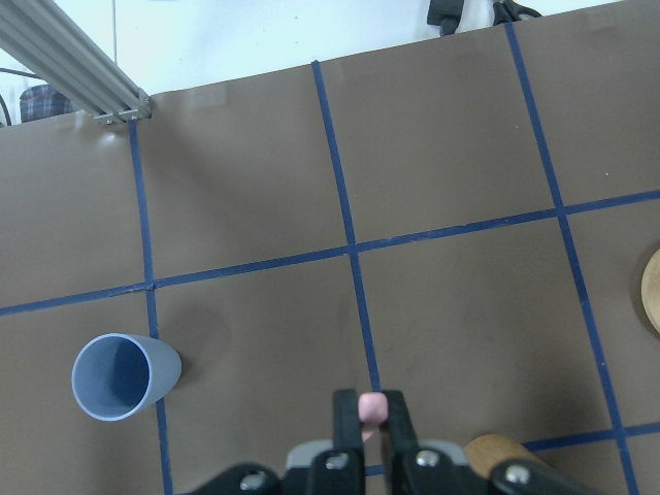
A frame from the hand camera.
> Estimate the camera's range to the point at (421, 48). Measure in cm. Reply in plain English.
Roughly 58.5cm.
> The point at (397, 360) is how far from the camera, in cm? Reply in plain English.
52.6cm.
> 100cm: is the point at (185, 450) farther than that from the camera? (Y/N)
N
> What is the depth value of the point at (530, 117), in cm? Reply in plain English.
55.8cm.
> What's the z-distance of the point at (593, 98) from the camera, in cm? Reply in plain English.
That's 55.5cm.
